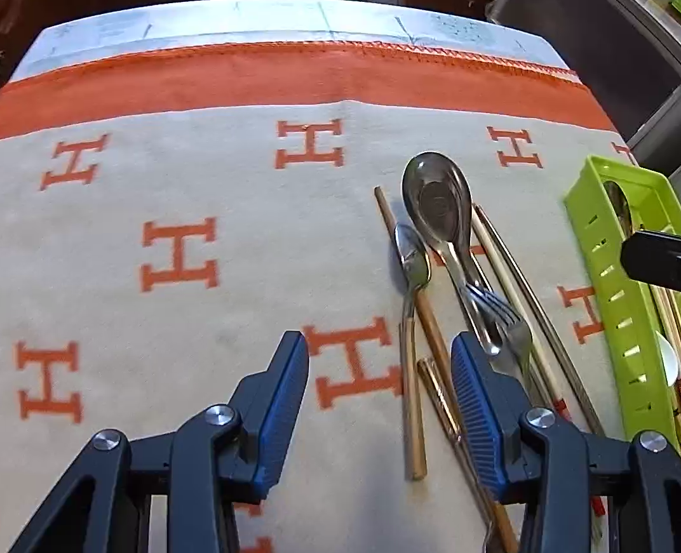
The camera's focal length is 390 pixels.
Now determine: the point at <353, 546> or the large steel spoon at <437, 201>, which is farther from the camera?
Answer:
the large steel spoon at <437, 201>
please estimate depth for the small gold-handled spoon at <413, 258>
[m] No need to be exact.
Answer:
about 0.22 m
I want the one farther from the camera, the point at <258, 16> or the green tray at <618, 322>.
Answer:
the point at <258, 16>
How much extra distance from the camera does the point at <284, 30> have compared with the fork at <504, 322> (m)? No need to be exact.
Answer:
about 0.12 m
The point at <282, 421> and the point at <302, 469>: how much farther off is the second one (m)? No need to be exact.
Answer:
about 0.09 m
